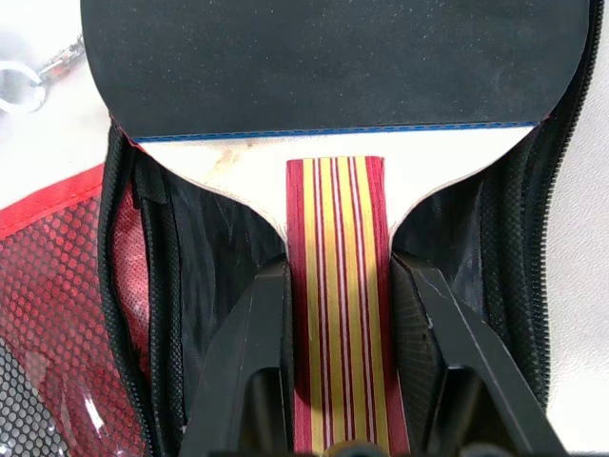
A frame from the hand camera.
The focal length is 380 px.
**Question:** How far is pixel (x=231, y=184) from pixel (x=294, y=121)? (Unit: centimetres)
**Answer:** 2.4cm

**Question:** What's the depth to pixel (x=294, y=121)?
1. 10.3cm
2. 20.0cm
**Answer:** 1. 10.3cm

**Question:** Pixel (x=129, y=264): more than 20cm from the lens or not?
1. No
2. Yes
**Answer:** 1. No

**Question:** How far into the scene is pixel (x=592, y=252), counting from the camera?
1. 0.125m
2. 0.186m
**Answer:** 1. 0.125m

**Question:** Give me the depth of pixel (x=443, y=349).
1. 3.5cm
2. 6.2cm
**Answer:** 2. 6.2cm

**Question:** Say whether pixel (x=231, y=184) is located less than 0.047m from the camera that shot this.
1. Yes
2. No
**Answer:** 2. No

